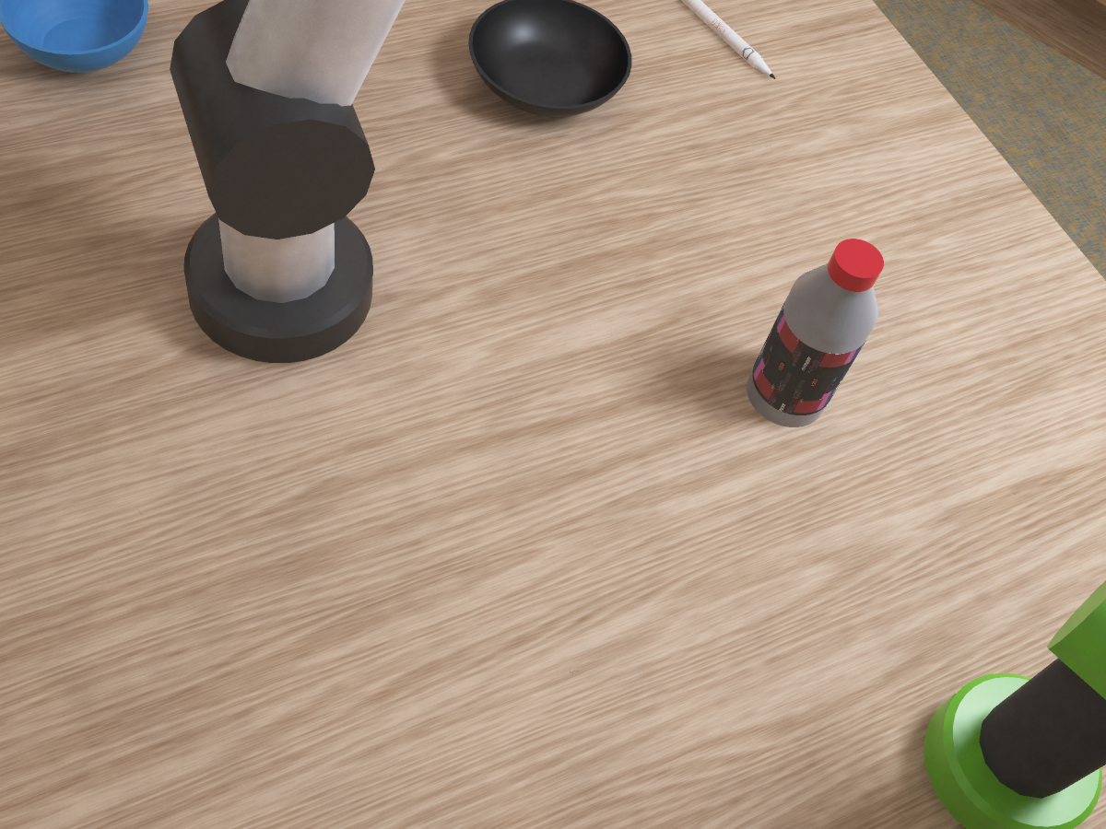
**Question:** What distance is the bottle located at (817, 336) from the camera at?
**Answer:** 29.7 inches

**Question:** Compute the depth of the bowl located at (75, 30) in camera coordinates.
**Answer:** 36.7 inches

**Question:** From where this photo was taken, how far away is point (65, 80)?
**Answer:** 35.8 inches

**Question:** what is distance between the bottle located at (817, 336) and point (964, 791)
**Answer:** 10.7 inches

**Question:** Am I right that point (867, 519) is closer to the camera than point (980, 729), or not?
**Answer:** nope

